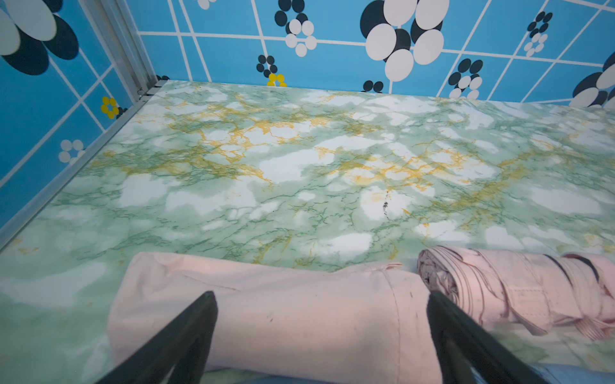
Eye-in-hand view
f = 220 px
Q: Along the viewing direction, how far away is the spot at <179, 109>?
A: 32.1 centimeters.
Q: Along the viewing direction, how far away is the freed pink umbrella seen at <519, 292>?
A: 14.1 centimeters.
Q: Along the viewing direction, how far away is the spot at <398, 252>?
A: 19.6 centimeters.
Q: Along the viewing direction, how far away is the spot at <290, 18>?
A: 36.3 centimeters.
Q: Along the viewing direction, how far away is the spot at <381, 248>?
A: 19.7 centimeters.
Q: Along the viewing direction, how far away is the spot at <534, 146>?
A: 34.2 centimeters.
